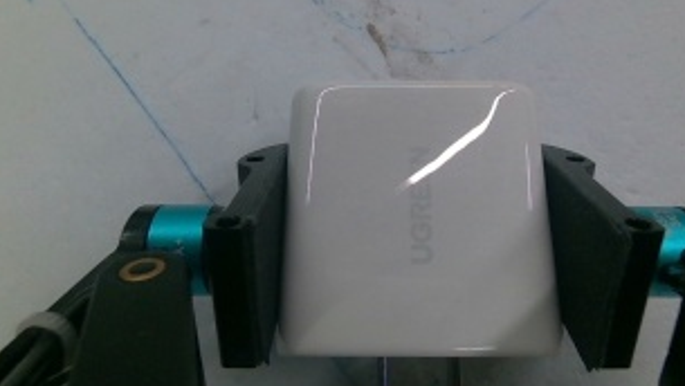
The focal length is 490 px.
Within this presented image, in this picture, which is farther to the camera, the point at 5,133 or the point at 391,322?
the point at 5,133

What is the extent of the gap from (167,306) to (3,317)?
0.071m

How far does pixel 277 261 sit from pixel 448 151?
3.5 cm

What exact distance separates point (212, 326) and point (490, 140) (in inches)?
2.44

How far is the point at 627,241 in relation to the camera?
0.064 m

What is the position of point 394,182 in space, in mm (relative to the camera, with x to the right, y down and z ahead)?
(9, -2, 84)

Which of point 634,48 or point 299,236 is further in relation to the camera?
point 634,48

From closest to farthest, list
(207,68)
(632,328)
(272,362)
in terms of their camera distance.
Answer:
(632,328) → (272,362) → (207,68)

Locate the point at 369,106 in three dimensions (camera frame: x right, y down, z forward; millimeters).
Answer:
(5, -16, 88)

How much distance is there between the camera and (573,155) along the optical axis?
9.0 centimetres

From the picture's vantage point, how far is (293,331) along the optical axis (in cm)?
8.0

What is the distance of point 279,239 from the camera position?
8.5 cm

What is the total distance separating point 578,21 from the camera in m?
0.124

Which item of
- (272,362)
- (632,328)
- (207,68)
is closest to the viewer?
(632,328)

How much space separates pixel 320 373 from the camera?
10.3cm

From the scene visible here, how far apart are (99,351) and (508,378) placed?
0.078 meters

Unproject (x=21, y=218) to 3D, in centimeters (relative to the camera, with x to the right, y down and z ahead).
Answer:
(-7.4, 0.6, 11.6)

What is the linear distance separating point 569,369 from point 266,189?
7.3 cm

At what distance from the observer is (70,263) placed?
112 millimetres

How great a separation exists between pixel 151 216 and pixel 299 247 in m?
0.025

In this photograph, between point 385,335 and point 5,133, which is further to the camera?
point 5,133

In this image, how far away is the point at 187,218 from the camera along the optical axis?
8.0cm

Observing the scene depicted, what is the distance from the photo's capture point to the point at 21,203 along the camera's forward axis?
0.117 meters
